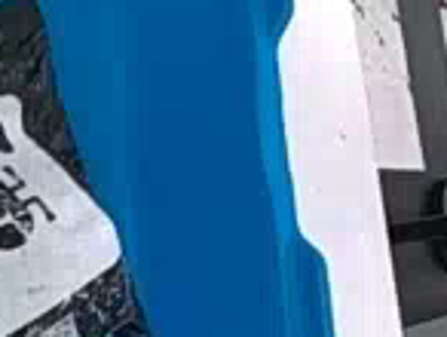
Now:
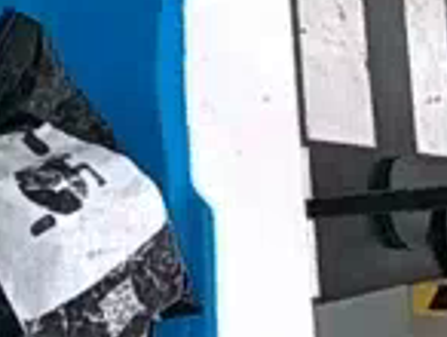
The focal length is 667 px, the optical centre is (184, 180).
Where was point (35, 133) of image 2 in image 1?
moved
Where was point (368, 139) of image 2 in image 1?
[418, 163]
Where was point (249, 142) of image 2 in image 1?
[330, 180]
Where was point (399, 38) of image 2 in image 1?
[440, 59]
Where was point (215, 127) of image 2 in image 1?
[297, 167]
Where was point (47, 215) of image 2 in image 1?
moved
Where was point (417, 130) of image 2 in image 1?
out of view
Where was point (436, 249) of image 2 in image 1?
out of view
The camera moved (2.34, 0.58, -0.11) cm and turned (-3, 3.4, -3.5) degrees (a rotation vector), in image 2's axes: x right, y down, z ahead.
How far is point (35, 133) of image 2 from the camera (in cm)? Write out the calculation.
In image 1: it moved, so can't triangulate
Estimated depth ~ 19.9 cm
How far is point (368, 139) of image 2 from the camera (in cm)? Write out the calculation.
In image 1: (418, 163)
Lens distortion: small
Corrected for the turn = (418, 163) rotated by (3, -3.4, 3.5) degrees = (377, 142)
Parallax in x = 377 - 368 = 9 px, too small to triangulate
Estimated depth ~ 212.4 cm
